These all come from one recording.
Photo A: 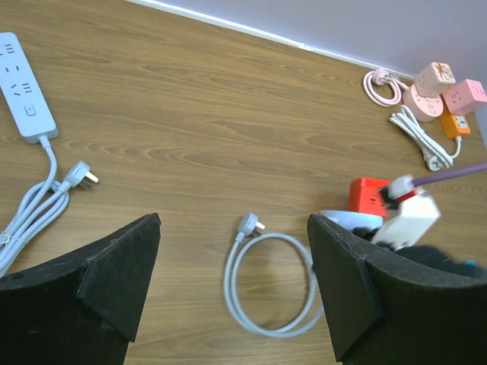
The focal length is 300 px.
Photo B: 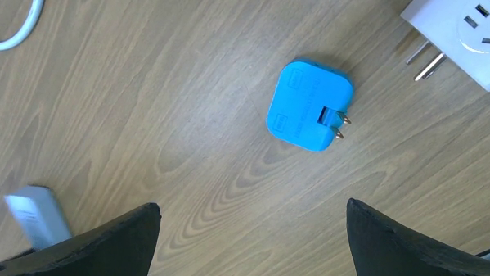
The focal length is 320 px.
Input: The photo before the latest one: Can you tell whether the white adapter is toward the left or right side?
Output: left
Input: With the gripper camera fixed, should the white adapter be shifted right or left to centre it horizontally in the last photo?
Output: left
